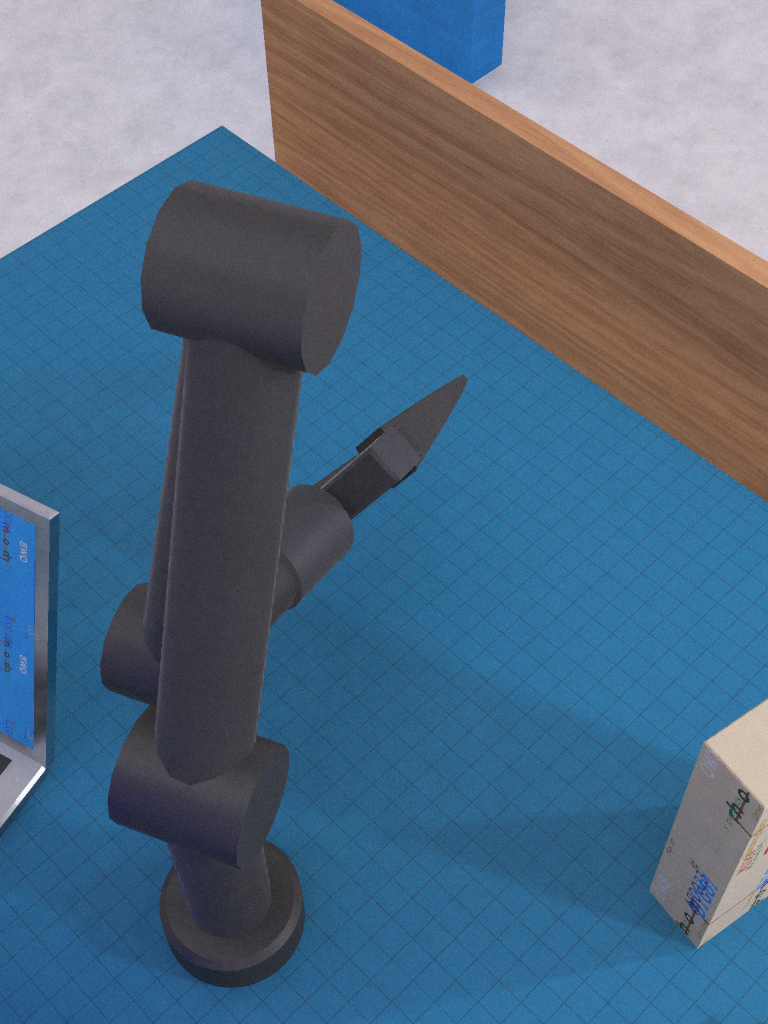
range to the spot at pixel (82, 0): 266.8 cm
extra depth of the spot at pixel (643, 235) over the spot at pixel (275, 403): 45.3 cm
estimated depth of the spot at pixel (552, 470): 97.6 cm
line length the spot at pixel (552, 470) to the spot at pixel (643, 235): 17.8 cm
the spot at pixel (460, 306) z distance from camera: 107.0 cm
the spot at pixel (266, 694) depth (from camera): 87.4 cm
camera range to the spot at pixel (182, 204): 51.1 cm
